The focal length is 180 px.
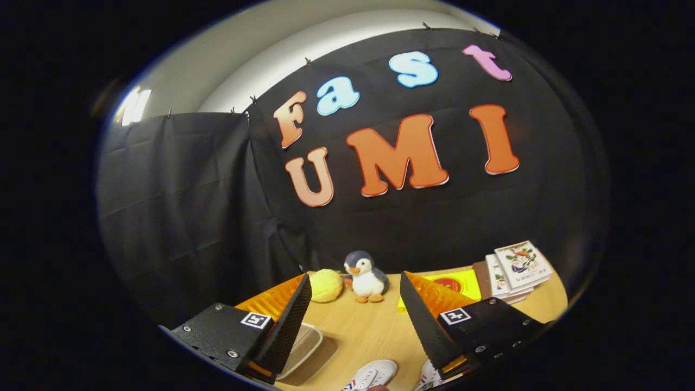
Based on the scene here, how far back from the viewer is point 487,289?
34.8 centimetres

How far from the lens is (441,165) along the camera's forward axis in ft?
1.916

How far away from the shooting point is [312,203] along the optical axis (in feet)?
3.142

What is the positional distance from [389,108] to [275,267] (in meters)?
1.233

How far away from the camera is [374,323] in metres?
0.422

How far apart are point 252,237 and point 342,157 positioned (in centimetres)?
83.9

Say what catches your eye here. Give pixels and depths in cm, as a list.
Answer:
- penguin toy [366, 277]: 55.4 cm
- wooden table [374, 332]: 38.1 cm
- yellow plush ball [326, 285]: 57.7 cm
- yellow card [461, 282]: 43.7 cm

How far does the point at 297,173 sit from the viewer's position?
957 millimetres

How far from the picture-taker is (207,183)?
83.2cm

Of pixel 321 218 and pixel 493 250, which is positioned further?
pixel 321 218

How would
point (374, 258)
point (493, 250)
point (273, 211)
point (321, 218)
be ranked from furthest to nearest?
point (273, 211), point (321, 218), point (374, 258), point (493, 250)

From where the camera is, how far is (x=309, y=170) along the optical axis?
2.960ft

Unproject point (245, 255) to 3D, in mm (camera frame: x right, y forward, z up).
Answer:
(-722, 985, -405)

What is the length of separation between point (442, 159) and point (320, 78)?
779 mm

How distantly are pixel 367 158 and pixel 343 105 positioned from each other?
0.316 m

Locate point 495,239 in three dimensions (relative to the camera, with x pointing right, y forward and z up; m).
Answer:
(0.563, 0.526, -0.169)

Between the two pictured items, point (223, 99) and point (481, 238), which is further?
point (223, 99)

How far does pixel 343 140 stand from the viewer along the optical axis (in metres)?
0.754
